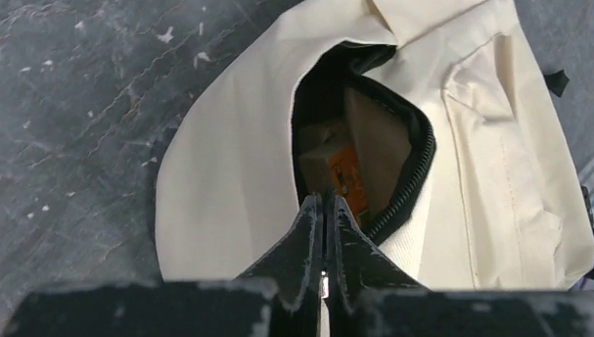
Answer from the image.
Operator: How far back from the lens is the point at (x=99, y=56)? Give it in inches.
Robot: around 9.6 in
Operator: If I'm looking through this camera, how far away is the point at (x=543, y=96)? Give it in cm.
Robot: around 38.7 cm
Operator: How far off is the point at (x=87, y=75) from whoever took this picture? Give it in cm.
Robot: around 24.2 cm
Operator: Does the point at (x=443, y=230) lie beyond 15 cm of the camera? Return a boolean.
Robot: true
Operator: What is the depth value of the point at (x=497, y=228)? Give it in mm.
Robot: around 278 mm
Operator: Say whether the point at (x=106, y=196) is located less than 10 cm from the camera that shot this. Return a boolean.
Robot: false
